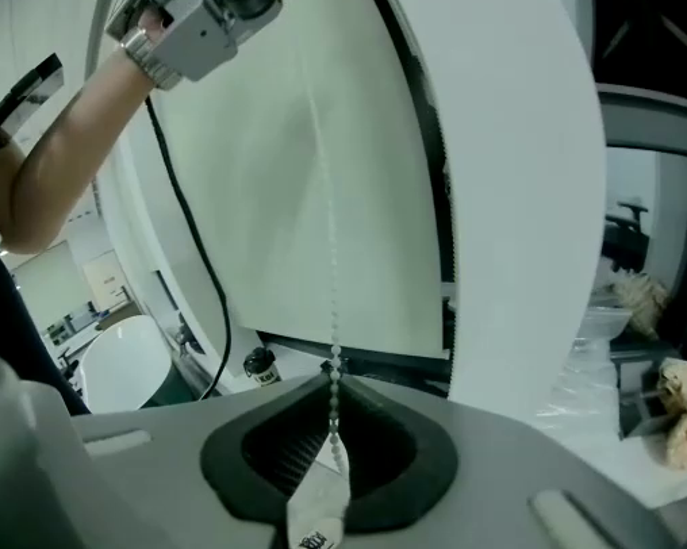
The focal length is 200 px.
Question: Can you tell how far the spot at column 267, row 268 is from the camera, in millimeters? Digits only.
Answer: 478

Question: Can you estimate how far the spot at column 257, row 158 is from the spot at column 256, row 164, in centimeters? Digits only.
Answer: 1.1

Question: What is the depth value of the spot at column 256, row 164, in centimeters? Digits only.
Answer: 35.7

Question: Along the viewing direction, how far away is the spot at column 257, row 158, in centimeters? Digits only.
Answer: 35.0

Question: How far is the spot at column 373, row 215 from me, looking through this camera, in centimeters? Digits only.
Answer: 32.2

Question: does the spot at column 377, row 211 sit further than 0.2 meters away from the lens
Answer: yes

